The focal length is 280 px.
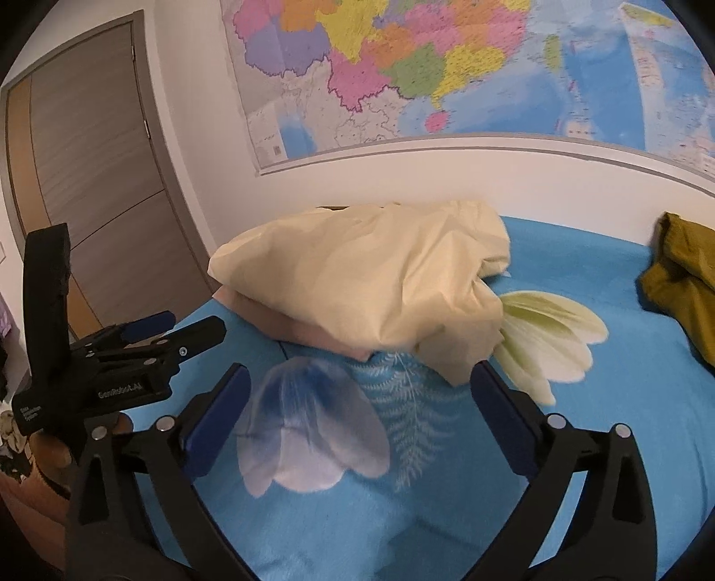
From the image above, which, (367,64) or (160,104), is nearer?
(367,64)

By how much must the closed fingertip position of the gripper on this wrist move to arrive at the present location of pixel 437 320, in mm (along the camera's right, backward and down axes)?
(52, -51, -18)

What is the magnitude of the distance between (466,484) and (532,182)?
31.0cm

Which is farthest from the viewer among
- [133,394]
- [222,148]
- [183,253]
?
[183,253]

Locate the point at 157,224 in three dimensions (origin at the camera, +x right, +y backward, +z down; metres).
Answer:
(-0.906, -0.967, -0.309)

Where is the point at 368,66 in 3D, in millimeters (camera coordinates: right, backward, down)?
(14, -274, -302)

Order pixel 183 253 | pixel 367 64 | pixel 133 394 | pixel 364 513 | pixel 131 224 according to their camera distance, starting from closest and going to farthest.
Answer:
pixel 133 394, pixel 364 513, pixel 367 64, pixel 131 224, pixel 183 253

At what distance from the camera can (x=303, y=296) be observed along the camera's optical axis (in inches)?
8.81

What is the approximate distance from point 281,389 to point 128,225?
118.5 cm

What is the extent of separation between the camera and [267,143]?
488mm

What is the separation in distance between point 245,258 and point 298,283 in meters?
0.13

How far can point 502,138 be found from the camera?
0.25 metres

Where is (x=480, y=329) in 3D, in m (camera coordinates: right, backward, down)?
(0.084, -0.173, 0.025)

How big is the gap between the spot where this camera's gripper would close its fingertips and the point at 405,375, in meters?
0.10

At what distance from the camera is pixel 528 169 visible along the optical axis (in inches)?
9.80

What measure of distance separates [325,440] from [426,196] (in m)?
0.33

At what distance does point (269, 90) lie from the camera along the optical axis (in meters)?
0.39

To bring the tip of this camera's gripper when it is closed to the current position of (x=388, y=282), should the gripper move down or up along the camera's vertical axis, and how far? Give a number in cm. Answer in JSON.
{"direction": "up", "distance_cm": 4.4}

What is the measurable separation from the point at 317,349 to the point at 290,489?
0.453ft

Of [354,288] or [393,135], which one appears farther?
[393,135]

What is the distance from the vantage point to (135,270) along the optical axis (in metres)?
0.94

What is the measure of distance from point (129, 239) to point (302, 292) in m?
1.19

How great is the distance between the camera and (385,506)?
0.13 metres

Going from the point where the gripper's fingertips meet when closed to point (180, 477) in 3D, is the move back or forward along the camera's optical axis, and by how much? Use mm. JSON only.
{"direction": "back", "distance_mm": 85}

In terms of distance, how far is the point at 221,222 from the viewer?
2.918ft

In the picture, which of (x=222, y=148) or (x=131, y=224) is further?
(x=131, y=224)

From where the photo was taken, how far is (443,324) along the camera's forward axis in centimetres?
17.7
